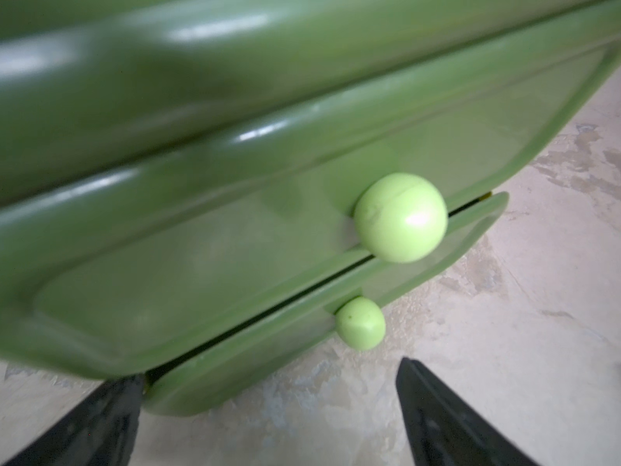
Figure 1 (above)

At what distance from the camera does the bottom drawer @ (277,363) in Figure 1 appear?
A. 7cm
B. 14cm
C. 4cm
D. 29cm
B. 14cm
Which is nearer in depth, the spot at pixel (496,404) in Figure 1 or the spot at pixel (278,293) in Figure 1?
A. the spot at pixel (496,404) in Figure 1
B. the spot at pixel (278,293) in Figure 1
B. the spot at pixel (278,293) in Figure 1
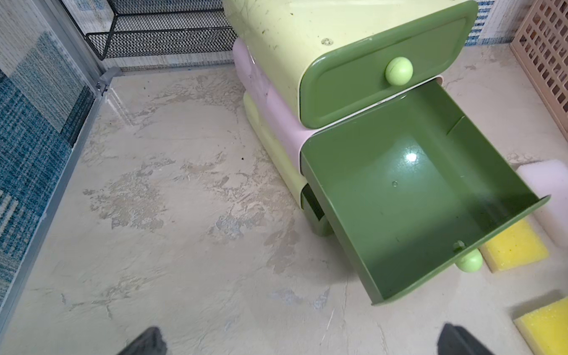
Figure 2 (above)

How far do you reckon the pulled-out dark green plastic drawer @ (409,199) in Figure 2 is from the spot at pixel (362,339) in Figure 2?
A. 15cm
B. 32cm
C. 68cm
A. 15cm
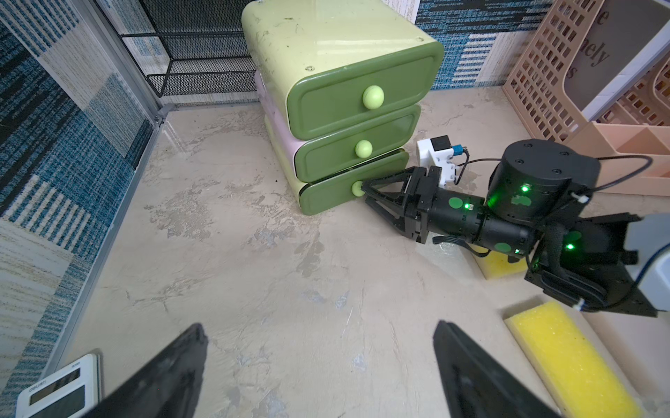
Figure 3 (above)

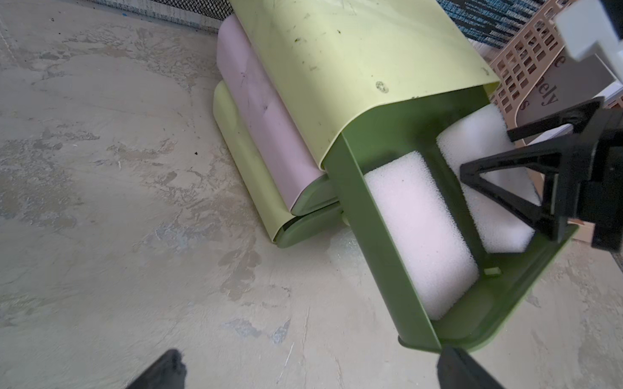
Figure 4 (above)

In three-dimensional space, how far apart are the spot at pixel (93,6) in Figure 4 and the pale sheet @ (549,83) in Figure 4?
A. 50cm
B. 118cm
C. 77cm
C. 77cm
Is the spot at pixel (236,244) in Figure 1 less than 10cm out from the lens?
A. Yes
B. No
A. Yes
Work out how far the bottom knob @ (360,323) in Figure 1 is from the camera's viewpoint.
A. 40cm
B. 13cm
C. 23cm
B. 13cm
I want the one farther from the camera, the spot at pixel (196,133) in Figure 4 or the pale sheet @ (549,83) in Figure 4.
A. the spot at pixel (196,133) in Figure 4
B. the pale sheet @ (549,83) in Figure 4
B. the pale sheet @ (549,83) in Figure 4
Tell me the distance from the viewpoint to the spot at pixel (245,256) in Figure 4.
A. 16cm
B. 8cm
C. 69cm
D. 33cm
D. 33cm
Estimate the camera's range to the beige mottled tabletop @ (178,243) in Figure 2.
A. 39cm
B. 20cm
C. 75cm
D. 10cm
A. 39cm
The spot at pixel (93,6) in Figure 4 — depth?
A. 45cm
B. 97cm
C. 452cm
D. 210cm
A. 45cm
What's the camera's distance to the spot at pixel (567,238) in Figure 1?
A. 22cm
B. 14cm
A. 22cm
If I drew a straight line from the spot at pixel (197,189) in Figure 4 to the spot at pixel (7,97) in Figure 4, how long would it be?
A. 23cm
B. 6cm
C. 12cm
A. 23cm
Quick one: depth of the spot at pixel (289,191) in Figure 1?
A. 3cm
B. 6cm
B. 6cm
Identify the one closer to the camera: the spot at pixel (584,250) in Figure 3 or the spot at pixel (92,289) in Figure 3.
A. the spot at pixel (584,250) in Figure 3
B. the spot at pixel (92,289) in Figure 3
A. the spot at pixel (584,250) in Figure 3
